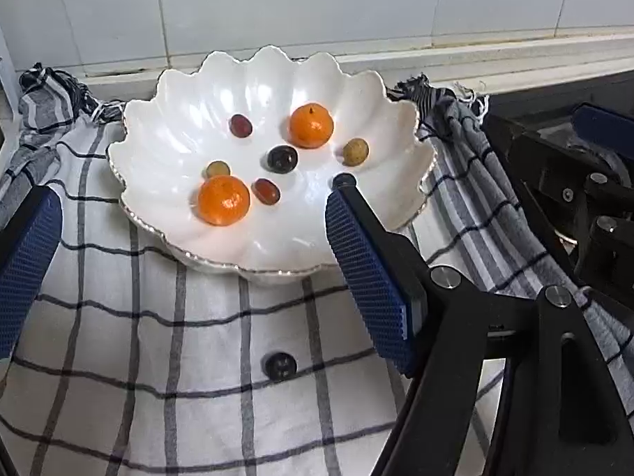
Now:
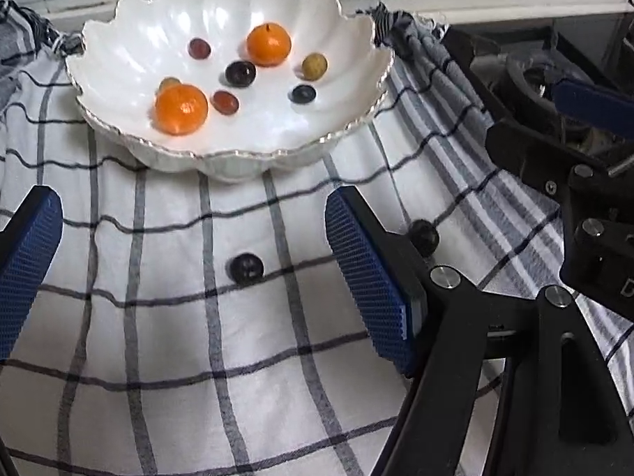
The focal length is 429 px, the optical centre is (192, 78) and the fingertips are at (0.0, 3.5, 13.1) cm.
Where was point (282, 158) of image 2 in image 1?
[322, 266]
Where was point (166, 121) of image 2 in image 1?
[208, 213]
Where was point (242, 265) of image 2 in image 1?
[277, 364]
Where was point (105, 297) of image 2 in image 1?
[148, 391]
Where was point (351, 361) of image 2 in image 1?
[368, 449]
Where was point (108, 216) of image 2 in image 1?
[150, 311]
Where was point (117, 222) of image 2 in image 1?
[159, 316]
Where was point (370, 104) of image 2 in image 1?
[411, 207]
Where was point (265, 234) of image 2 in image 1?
[300, 332]
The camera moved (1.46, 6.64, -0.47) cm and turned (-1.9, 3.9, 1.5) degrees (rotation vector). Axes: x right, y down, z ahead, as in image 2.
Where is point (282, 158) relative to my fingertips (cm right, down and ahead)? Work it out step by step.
Match in image 1: (322, 266)
Lens distortion: too large to triangulate
Estimated depth ≈ 27.3 cm
Right of the camera = (x − centre x) × depth / focal length = (282 − 192) × 27.3 / 429 = 5.7 cm
Down from the camera = (y − centre y) × depth / focal length = (158 − 78) × 27.3 / 429 = 5.1 cm
Offset = (right, down, depth) − fingertips = (5.7, 5.1, 27.3) − (0.0, 3.5, 13.1) = (5.7, 1.6, 14.2) cm
Is that point where the fingertips would close? no
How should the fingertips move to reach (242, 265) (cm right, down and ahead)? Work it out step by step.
Match in image 1: (277, 364)
Lens distortion: too large to triangulate
Estimated depth ≈ 25.6 cm
Right of the camera ≈ 3.2 cm
Down from the camera ≈ 12.0 cm
Offset = (right, down, depth) − fingertips = (3.2, 12.0, 25.6) − (0.0, 3.5, 13.1) = (3.2, 8.5, 12.5) cm
Is that point where the fingertips would close? no
